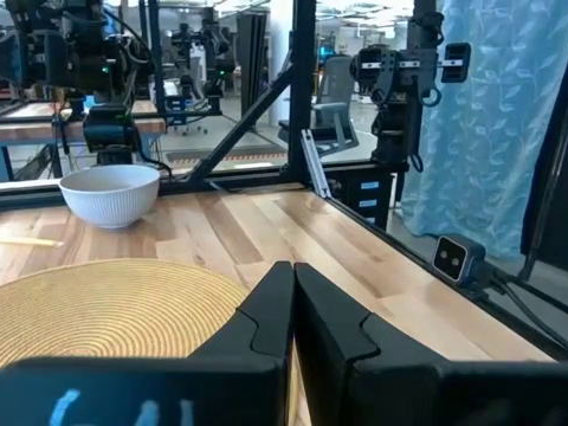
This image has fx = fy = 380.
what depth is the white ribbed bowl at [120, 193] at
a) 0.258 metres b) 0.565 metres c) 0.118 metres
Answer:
b
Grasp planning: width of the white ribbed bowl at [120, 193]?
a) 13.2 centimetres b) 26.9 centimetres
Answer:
a
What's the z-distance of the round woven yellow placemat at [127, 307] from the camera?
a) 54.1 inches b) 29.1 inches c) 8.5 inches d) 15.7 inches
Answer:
d
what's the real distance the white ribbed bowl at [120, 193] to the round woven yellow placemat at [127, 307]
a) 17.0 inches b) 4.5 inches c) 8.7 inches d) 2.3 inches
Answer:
c
